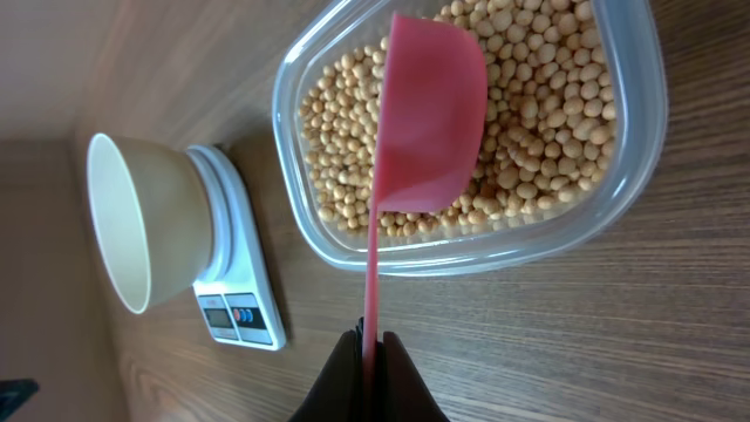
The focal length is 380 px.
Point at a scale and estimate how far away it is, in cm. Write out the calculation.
Pixel: (230, 286)
Edge pixels: (195, 145), (248, 346)
Size in pixels = √((248 − 195)² + (346 − 145)²) = 208 px
True size ≈ 21.3 cm
Distance = focal length × true size / size in pixels = 380 × 21.3 / 208 = 38.9 cm
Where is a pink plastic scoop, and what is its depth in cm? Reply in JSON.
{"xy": [436, 156], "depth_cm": 12.4}
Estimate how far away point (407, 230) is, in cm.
17.4
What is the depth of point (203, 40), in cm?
39.1
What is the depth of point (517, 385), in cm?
21.1
